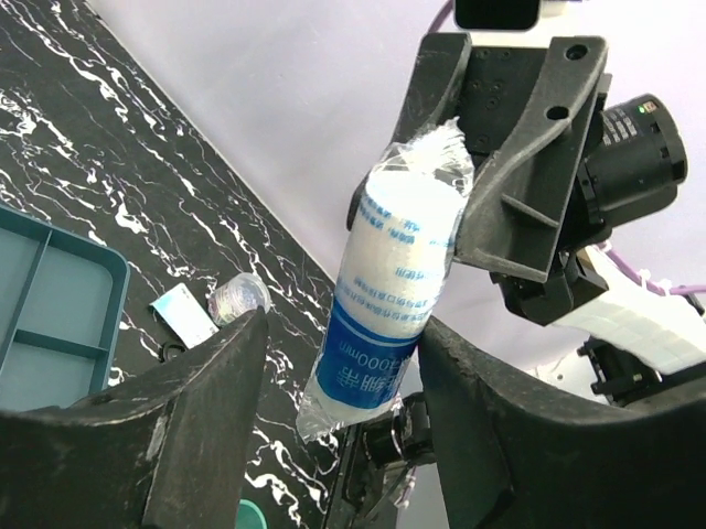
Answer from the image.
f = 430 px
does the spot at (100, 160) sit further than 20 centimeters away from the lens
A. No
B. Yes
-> B
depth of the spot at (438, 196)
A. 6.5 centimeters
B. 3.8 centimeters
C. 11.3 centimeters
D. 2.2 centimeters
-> C
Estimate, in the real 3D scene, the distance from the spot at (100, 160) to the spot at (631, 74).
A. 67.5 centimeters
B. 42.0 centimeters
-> A
